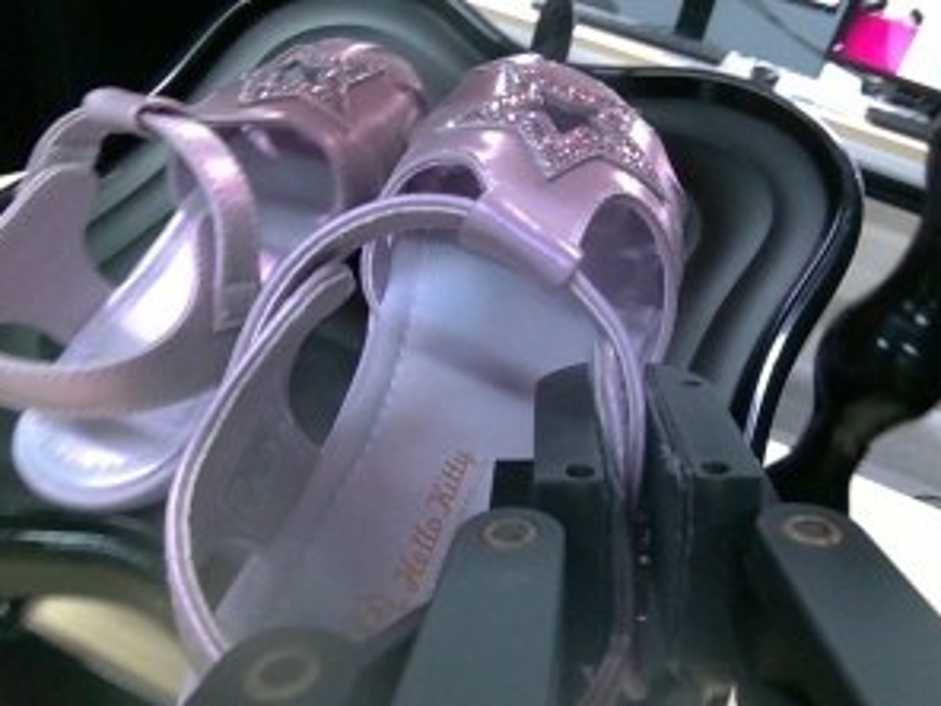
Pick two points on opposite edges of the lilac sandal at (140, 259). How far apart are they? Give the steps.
True span ≈ 14.3 cm
Opposite edges: (13, 440), (288, 51)
Span in the image = √((288 - 13)² + (440 - 51)²) = 476 px
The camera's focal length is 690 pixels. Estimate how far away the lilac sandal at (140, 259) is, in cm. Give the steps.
Distance from the camera = focal length · true span / span in the image = 690 · 14.3 / 476 = 20.7 cm
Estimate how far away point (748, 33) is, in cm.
154.6
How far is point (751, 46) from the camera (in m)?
1.55
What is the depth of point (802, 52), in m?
1.50
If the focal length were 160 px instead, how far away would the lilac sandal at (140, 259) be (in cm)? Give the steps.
Distance from the camera = focal length · true span / span in the image = 160 · 14.3 / 476 = 4.8 cm
